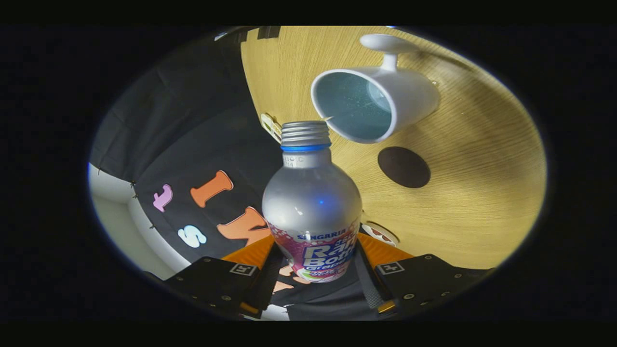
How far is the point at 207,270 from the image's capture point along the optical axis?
62 mm

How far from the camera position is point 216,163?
588 mm

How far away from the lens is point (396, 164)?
0.182 metres

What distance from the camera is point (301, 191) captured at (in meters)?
0.082

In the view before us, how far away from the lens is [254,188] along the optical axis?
633 mm

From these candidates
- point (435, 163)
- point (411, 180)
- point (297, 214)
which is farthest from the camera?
point (411, 180)

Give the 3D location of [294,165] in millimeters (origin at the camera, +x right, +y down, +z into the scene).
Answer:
(-9, -9, 87)

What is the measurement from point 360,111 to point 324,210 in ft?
0.312

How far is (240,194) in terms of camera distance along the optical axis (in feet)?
2.026

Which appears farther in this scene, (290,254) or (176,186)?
(176,186)

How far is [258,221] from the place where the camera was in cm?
63.2

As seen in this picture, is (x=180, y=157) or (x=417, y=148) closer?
(x=417, y=148)

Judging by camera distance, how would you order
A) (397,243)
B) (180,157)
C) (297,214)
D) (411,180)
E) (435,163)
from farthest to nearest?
(180,157) → (397,243) → (411,180) → (435,163) → (297,214)

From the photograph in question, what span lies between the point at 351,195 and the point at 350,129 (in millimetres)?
57

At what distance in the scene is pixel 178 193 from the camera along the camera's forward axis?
0.548 meters

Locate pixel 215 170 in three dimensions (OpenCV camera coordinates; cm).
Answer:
(-40.8, -4.4, 58.7)

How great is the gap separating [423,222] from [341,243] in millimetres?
220

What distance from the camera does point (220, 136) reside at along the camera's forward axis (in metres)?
0.582

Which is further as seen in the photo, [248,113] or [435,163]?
[248,113]

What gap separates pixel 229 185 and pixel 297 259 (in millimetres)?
605

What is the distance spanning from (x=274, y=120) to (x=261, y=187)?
1.066ft

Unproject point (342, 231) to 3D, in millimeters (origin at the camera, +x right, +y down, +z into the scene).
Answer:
(19, 35, 87)

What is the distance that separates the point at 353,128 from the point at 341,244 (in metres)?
0.094
